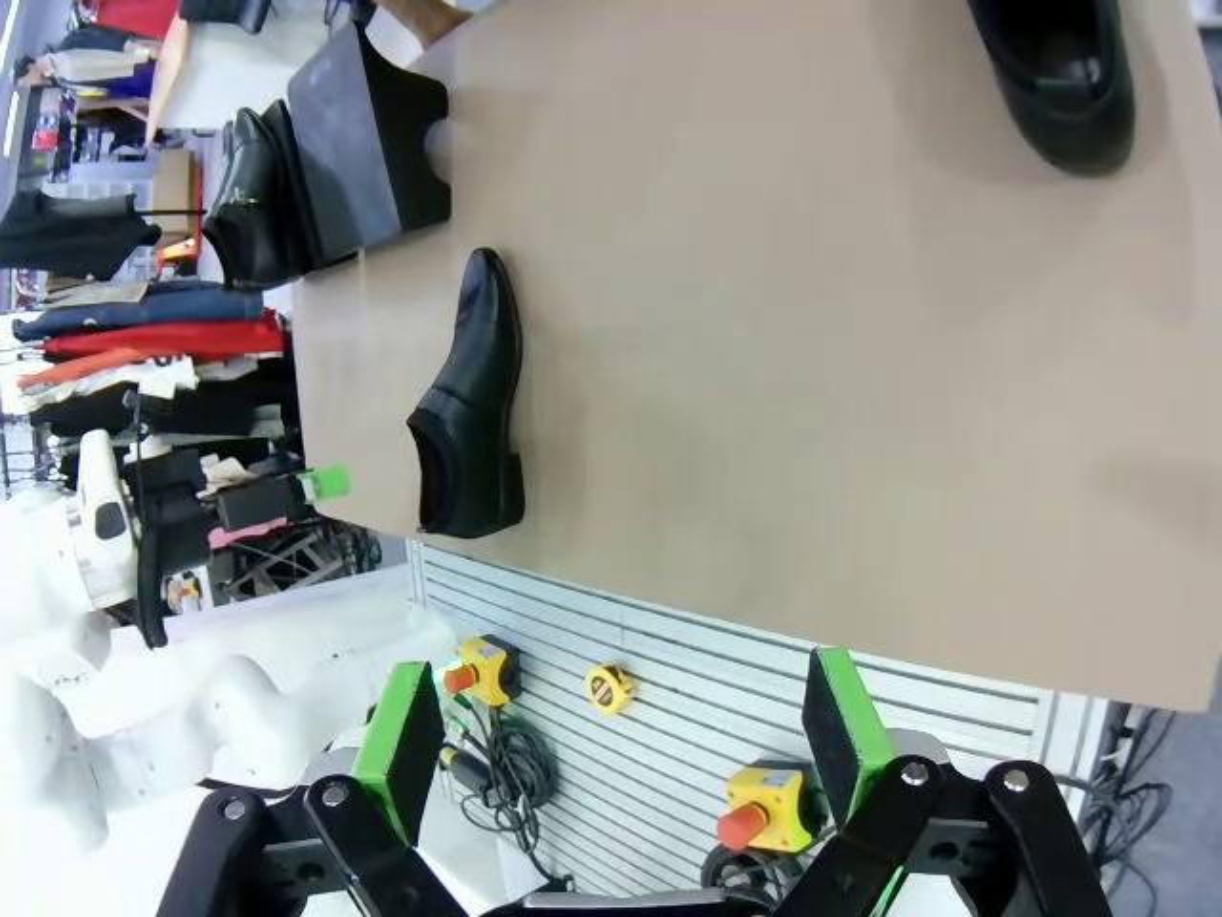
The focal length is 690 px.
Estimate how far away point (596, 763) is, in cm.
88.7
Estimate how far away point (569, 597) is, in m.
0.869
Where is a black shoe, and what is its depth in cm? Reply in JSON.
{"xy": [472, 495], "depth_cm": 62.3}
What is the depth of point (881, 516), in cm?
41.3
